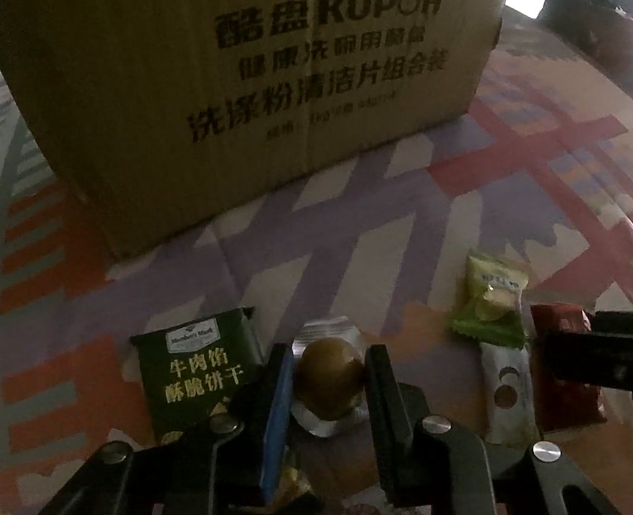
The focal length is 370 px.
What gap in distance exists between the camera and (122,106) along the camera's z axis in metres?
0.099

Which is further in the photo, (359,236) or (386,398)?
(359,236)

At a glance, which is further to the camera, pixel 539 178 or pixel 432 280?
pixel 539 178

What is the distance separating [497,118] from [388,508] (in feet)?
0.815

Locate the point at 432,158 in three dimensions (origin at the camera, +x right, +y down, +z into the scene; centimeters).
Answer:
(6.7, -5.7, 19.9)

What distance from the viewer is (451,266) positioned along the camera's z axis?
16.0 centimetres

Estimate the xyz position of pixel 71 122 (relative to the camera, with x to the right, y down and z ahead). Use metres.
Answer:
(-0.078, -0.043, 0.091)

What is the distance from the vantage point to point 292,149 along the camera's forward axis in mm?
163

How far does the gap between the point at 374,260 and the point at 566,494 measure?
0.123 m

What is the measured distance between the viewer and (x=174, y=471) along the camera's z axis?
0.202ft

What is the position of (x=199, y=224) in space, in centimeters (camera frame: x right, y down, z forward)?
(-5.6, -1.6, 17.0)

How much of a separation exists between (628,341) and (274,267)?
0.142 meters

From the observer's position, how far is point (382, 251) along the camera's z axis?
164 millimetres

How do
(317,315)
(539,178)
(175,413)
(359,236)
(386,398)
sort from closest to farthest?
(386,398) → (175,413) → (317,315) → (359,236) → (539,178)

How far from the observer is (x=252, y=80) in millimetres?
121

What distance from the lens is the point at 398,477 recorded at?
6.6cm

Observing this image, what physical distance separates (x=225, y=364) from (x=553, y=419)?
0.423 feet

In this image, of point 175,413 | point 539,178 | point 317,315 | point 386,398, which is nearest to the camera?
point 386,398

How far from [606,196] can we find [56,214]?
35.4 cm

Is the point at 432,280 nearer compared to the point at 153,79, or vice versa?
the point at 153,79

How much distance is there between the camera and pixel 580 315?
12.7cm

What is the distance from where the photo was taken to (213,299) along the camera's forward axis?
15.0 cm

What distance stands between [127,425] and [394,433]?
10.4cm
